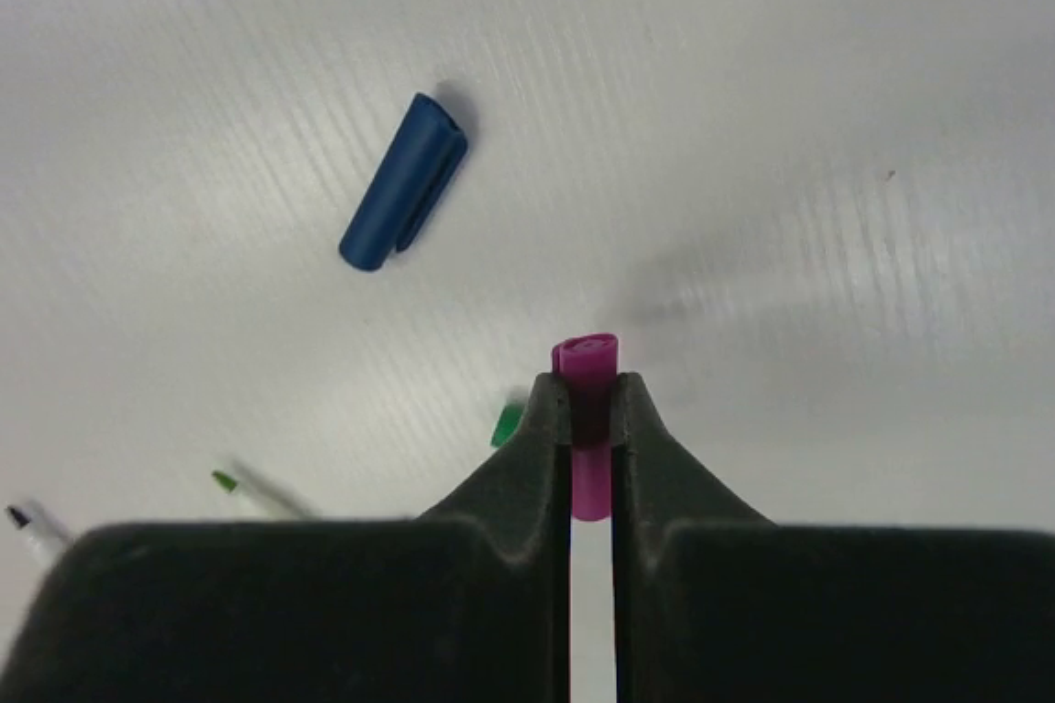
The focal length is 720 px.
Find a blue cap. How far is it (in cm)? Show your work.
Position in the image: (430, 145)
Edge pixels: (365, 268), (447, 112)
Size in the image = √((447 - 365)² + (268 - 112)²) = 176 px
Physical size ≈ 4.1 cm
Depth = focal length × physical size / size in the image = 720 × 4.1 / 176 = 16.8 cm
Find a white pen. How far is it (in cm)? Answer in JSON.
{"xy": [46, 540], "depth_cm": 21.3}
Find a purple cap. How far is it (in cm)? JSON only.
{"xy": [584, 362], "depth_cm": 13.7}
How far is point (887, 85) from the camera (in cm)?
15.0
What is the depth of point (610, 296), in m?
0.173
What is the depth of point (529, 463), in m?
0.096
